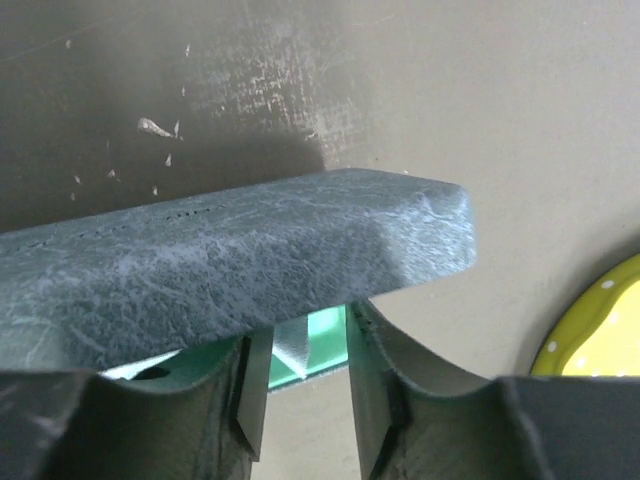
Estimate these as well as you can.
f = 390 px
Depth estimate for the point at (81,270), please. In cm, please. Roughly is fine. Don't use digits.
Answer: Eight centimetres.
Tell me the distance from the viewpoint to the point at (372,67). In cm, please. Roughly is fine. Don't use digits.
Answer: Fourteen centimetres.
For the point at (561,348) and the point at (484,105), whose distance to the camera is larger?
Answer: The point at (561,348).
